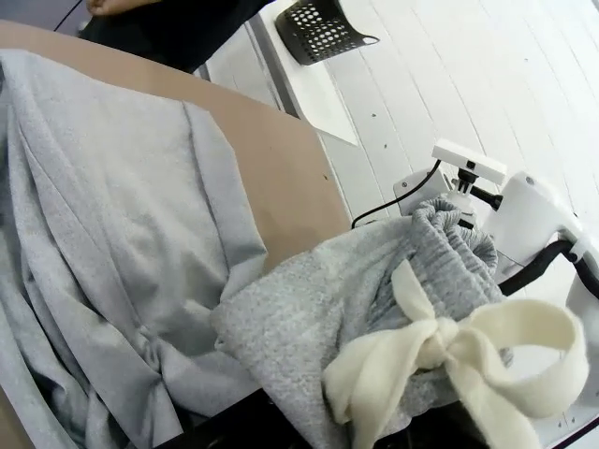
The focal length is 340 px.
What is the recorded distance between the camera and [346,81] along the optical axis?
1.71 meters

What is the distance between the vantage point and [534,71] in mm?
1355

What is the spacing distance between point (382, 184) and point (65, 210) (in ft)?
5.43

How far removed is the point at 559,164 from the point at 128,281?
1946mm

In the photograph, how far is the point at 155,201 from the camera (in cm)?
27.7

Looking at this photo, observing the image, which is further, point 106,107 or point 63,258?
point 106,107

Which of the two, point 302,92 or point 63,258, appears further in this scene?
point 302,92

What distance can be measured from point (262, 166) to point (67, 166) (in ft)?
0.99

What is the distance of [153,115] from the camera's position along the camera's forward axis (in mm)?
305

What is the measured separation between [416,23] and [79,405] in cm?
198.6

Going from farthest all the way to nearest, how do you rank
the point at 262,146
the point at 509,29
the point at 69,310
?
the point at 509,29 → the point at 262,146 → the point at 69,310

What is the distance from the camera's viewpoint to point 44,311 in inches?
6.08

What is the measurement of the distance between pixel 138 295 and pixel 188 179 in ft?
0.45

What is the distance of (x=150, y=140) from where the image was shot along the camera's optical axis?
0.29 meters

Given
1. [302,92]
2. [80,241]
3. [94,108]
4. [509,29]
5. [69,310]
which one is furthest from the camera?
[509,29]

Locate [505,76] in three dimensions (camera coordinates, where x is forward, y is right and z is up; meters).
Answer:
(1.425, 1.095, 0.804)

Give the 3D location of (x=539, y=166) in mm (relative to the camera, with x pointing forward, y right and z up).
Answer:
(1443, 1267, 323)

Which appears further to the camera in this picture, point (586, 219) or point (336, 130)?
point (586, 219)

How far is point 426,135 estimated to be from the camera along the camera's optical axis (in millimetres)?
1618

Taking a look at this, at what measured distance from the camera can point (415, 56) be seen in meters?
1.56

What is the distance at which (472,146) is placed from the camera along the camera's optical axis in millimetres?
1554

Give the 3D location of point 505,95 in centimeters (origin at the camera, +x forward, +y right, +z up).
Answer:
(144.7, 108.7, 69.5)
